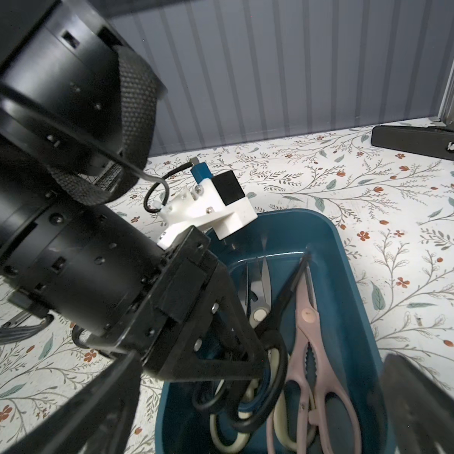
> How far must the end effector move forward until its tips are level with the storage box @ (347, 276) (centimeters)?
13.2
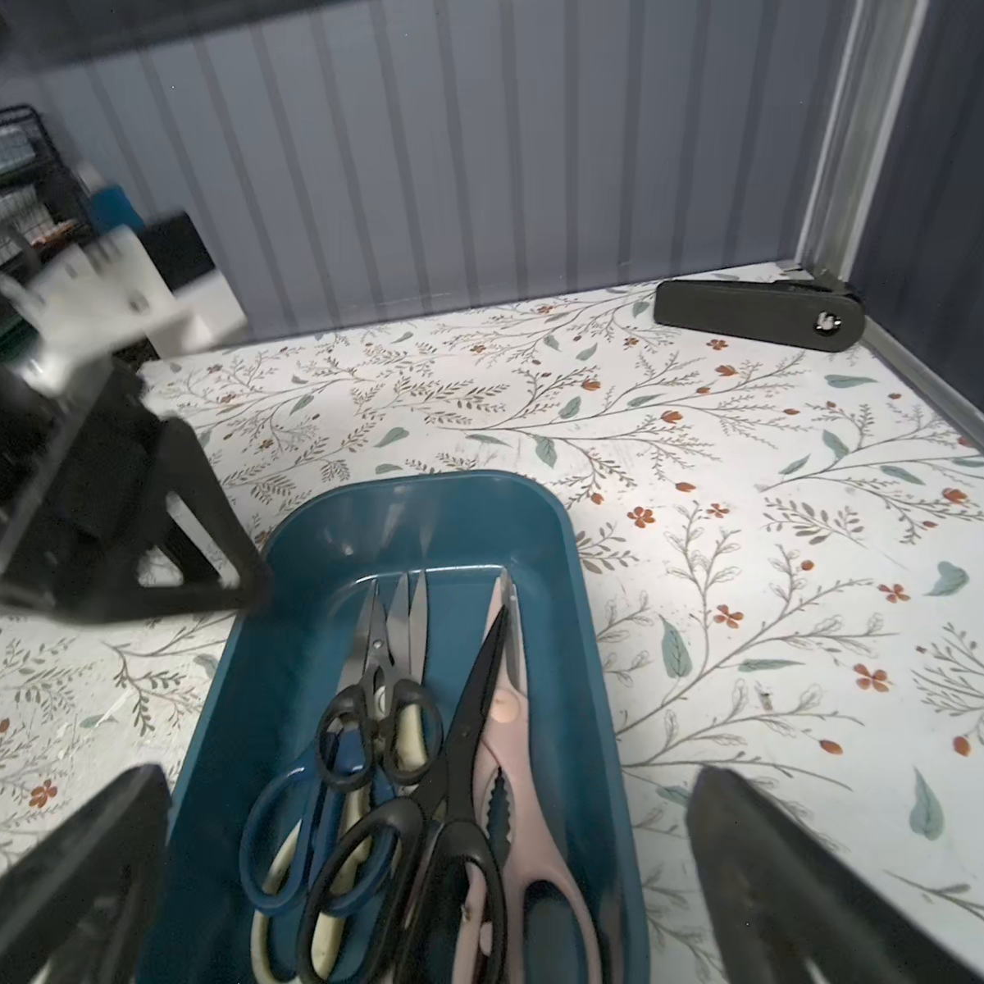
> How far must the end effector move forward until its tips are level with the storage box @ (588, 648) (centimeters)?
11.0
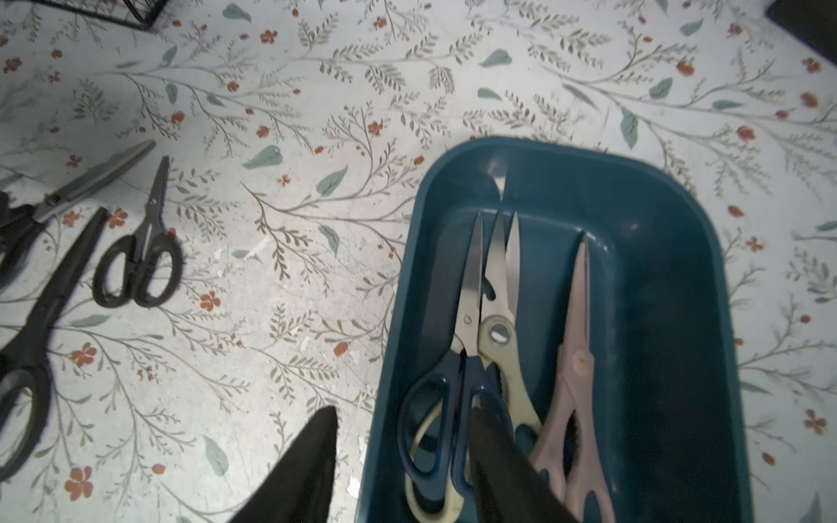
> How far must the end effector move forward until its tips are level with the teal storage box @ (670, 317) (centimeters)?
7.5
